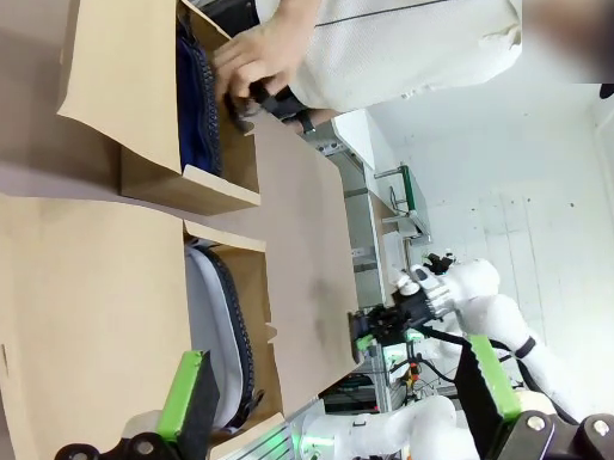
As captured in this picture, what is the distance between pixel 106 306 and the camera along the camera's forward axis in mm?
311

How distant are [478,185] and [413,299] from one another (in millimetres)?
2927

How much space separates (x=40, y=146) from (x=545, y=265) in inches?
144.16

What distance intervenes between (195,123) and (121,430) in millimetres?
350

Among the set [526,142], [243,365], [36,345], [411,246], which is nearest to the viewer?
[36,345]

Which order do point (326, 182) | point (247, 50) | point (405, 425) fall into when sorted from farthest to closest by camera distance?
point (326, 182), point (405, 425), point (247, 50)

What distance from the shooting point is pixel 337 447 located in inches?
39.52

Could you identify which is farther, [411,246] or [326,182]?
[411,246]

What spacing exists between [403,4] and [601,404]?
12.286 feet

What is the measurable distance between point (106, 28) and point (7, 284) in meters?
0.215

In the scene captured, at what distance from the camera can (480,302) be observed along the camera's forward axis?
3.004ft

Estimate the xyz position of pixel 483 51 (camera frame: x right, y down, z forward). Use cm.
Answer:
(34.8, -35.7, 76.5)

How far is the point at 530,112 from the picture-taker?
323.1cm

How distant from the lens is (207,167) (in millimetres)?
509

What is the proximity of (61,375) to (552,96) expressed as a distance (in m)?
3.685

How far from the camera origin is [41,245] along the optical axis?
273 mm

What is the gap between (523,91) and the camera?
297.7cm

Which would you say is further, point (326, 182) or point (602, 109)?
point (602, 109)

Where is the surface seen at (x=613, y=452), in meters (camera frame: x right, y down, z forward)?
(0.069, 0.050, 0.071)

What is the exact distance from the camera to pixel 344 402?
2317mm

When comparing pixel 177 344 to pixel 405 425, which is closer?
pixel 177 344

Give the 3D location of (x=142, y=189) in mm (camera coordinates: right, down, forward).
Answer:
(-182, -46, 458)

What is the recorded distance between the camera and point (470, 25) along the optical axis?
0.724 meters
